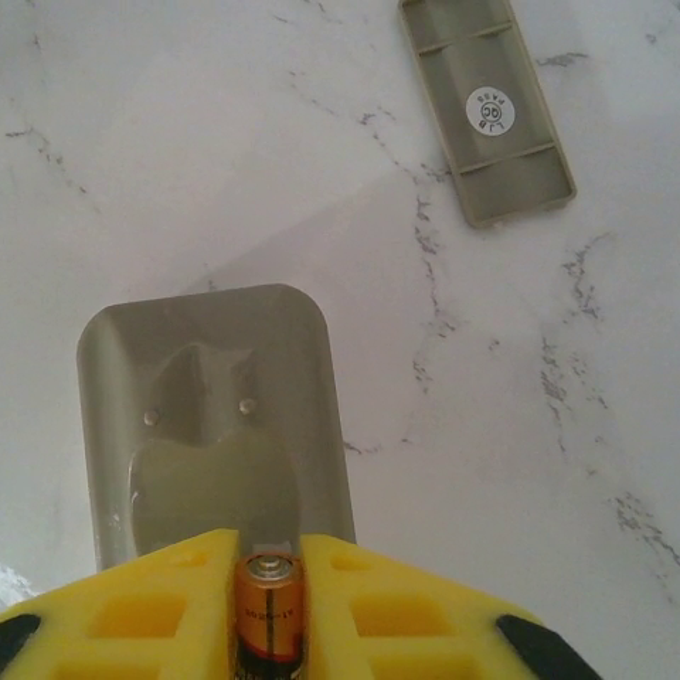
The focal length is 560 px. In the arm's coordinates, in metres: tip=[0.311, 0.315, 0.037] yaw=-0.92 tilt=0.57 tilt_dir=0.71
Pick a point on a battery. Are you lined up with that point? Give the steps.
Battery: at (268, 580)
Where the gripper would land: (269, 559)
Offset right in the picture ≈ -0.001 m
Offset up in the picture ≈ -0.001 m
Picture right, in the arm's axes = (cos(yaw), sin(yaw)) = (cos(-0.92), sin(-0.92)) = (0.606, -0.796)
Picture up, in the arm's axes = (-sin(yaw), cos(yaw)) = (0.796, 0.606)
Move = offset right * picture right + offset up * picture up = -0.001 * (0.606, -0.796) + (-0.001) * (0.796, 0.606) = (-0.001, 0.000) m
New position = tip + move = (0.311, 0.315) + (-0.001, 0.000) = (0.310, 0.315) m
Distance to move = sqrt((-0.001)^2 + 0.000^2) = 0.001 m
Lined up (within 0.02 m)? 0.001 < 0.02, so yes
